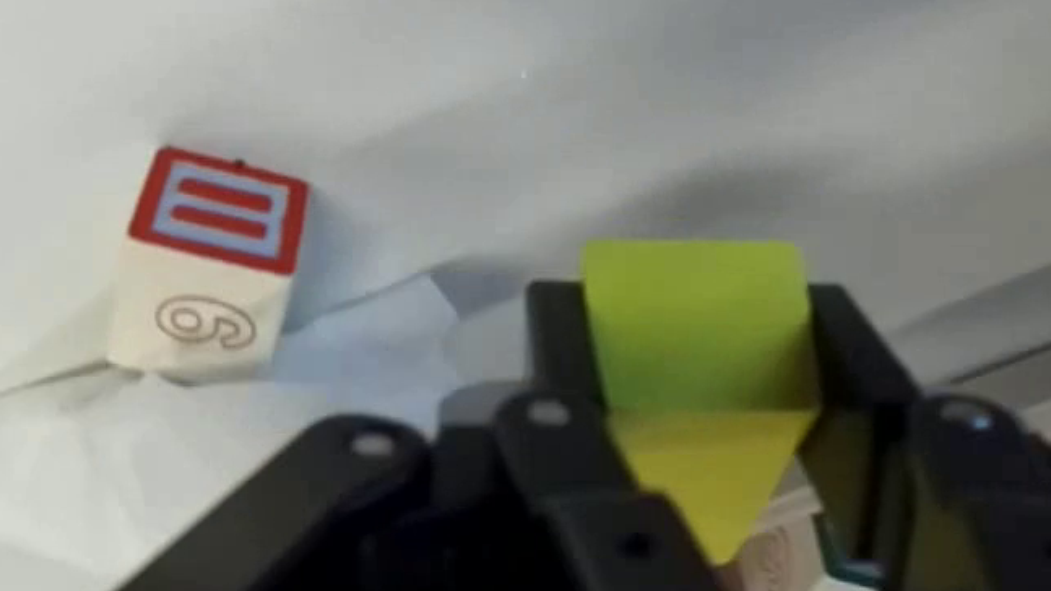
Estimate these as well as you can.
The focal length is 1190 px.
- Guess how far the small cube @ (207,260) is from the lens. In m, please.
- Approximately 0.200 m
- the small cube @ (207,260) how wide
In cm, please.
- Approximately 2.9 cm
